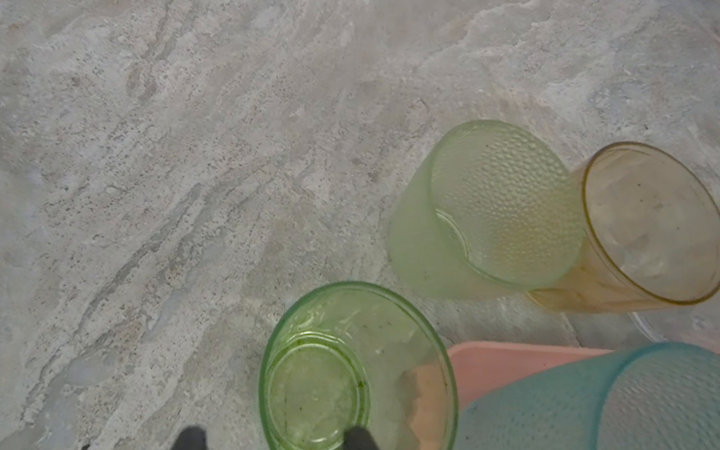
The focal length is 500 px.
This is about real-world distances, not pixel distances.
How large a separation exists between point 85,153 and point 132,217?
45 millimetres

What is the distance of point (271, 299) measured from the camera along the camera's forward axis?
0.27 metres

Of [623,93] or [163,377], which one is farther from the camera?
[623,93]

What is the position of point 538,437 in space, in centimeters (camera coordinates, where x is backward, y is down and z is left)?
(-19.1, 6.5, -5.8)

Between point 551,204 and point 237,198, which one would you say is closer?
point 551,204

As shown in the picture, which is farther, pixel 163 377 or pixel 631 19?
pixel 631 19

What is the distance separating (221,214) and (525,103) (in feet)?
0.73

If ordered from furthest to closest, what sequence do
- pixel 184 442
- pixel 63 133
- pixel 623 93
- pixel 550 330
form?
pixel 623 93, pixel 550 330, pixel 63 133, pixel 184 442

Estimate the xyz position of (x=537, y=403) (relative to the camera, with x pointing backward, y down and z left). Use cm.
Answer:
(-20.2, 5.8, -6.1)

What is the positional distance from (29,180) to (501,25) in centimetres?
33.4

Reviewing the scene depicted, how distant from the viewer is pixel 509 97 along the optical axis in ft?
1.19

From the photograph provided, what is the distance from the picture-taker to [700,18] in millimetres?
451

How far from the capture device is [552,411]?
18.8 cm

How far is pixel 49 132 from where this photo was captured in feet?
0.84

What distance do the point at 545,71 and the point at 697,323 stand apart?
0.569 ft

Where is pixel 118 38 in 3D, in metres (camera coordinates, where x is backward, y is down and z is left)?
(-0.284, -0.108, 0.151)

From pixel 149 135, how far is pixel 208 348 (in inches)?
4.58

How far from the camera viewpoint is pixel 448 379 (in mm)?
202

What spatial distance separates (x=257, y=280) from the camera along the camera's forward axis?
0.885 ft

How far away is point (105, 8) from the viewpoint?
0.943 feet

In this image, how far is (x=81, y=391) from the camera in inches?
8.97

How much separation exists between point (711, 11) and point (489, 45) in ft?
0.72

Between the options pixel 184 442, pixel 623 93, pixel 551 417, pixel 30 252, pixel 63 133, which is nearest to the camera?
pixel 184 442
